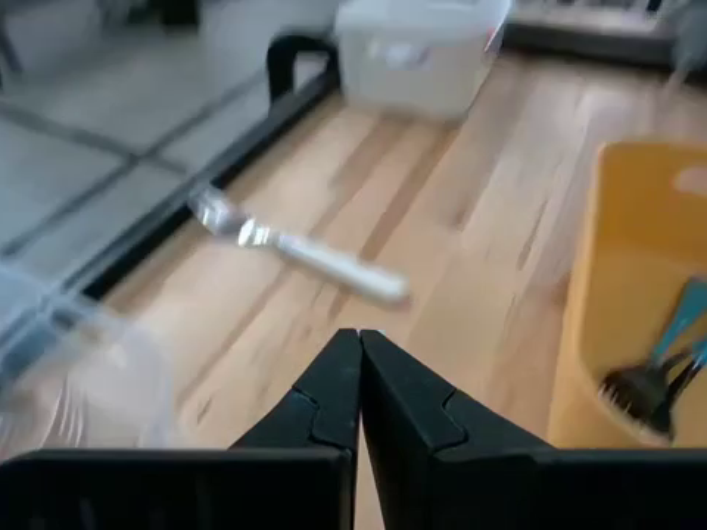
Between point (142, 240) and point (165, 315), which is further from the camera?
point (142, 240)

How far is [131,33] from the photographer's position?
3.13m

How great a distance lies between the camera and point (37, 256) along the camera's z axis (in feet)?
5.21

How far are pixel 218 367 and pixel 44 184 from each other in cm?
206.9

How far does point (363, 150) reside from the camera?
1.392ft

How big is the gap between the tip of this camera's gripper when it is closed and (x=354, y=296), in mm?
193

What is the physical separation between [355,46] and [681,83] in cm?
34.1

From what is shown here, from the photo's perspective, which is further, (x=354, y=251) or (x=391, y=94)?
(x=391, y=94)

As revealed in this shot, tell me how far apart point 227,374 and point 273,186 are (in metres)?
0.18

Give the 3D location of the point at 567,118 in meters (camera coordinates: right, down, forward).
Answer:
(0.201, -0.139, 0.466)

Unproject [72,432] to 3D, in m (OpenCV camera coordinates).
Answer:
(-0.142, 0.084, 0.228)

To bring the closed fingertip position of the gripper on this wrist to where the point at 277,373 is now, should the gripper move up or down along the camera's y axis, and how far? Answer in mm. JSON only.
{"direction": "down", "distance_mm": 40}

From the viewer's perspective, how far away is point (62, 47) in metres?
2.96

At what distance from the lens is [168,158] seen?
202.9 centimetres

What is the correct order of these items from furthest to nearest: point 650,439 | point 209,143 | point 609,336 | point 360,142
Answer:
point 209,143
point 360,142
point 609,336
point 650,439

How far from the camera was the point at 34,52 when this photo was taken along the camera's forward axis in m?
2.90

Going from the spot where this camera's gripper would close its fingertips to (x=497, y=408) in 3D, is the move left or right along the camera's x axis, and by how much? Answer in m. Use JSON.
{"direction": "right", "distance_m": 0.071}

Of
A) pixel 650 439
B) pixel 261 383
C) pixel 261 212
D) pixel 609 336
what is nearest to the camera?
pixel 650 439

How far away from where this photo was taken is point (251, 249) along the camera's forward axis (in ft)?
1.09

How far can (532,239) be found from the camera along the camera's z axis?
1.128 ft

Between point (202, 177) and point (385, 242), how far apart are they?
15.4 cm

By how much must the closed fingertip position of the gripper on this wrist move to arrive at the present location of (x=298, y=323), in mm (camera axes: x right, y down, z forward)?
(-36, 15, 177)

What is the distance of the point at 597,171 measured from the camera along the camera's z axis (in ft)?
0.85

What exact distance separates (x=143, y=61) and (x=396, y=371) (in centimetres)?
326.3

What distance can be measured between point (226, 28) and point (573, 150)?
3.31 m

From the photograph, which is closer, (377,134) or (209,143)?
(377,134)

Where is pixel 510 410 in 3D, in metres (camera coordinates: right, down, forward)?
(0.080, 0.074, 0.249)
